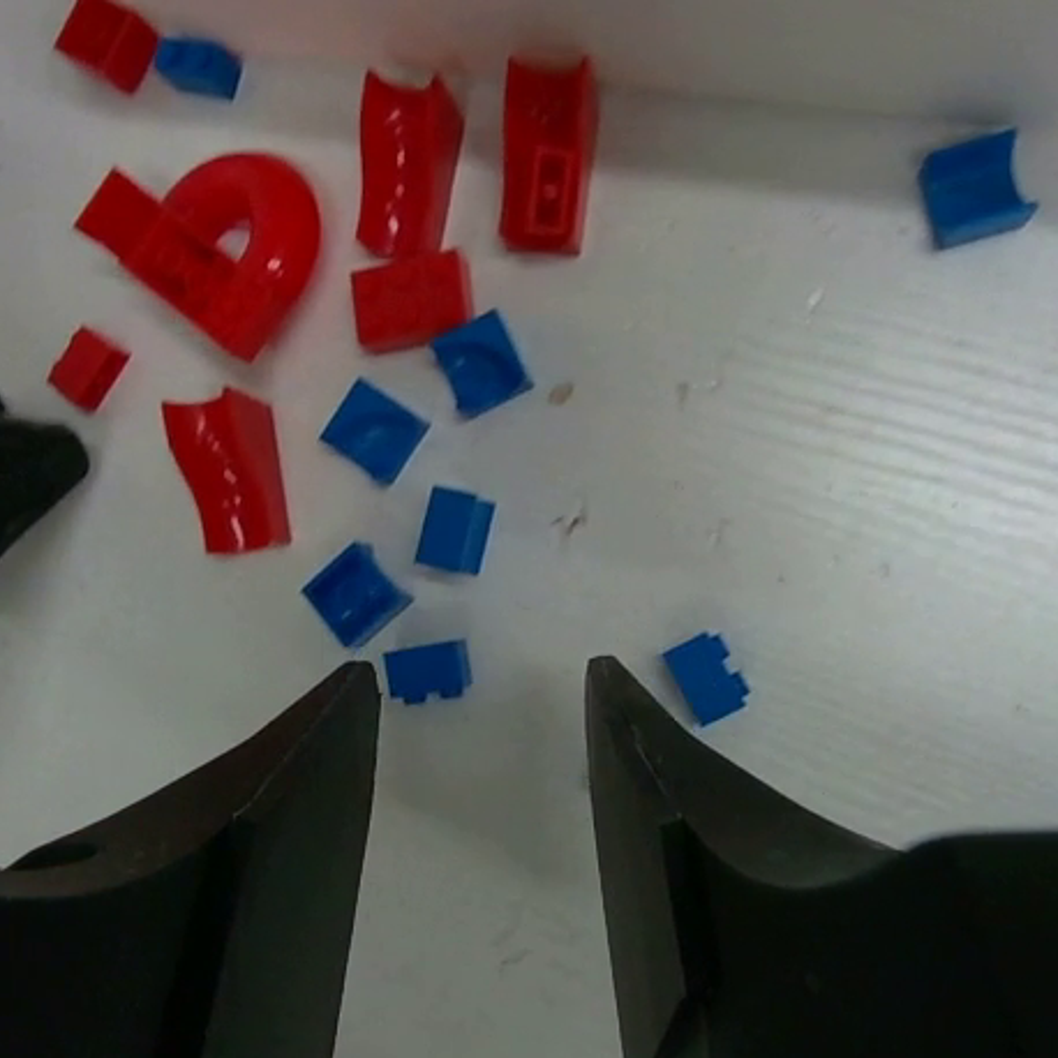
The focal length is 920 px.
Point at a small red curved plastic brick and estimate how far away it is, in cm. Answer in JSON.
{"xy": [222, 440], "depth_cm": 18.9}
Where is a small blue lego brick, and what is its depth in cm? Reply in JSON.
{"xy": [973, 202], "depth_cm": 16.7}
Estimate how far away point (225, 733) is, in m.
0.200
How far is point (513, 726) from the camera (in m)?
0.187
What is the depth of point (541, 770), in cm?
18.5
